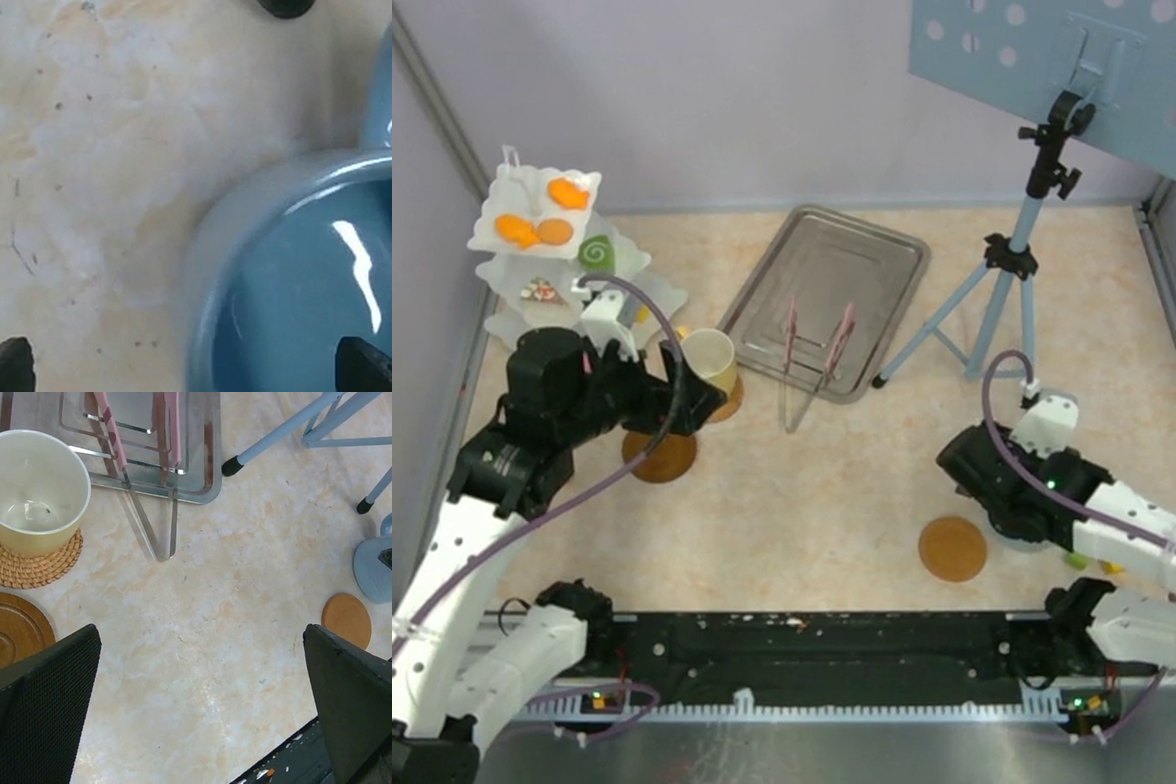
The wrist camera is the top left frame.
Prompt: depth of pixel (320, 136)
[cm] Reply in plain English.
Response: The camera sees pixel (320, 136) at a depth of 22.1 centimetres.

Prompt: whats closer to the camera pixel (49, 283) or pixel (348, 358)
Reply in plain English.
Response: Between pixel (348, 358) and pixel (49, 283), the nearer to the camera turns out to be pixel (348, 358).

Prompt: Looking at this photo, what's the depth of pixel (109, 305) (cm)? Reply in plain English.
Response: In camera coordinates, pixel (109, 305) has a depth of 22.1 centimetres.

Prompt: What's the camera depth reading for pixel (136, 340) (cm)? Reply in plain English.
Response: Seen from the camera, pixel (136, 340) lies at a depth of 22.0 centimetres.

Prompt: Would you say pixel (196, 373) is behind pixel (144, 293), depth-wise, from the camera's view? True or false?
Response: false

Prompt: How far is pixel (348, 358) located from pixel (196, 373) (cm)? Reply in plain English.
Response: The actual distance between pixel (348, 358) and pixel (196, 373) is close to 3.1 centimetres.

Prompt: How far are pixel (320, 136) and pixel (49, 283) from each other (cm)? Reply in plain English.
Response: As the crow flies, pixel (320, 136) to pixel (49, 283) is 9.9 centimetres.

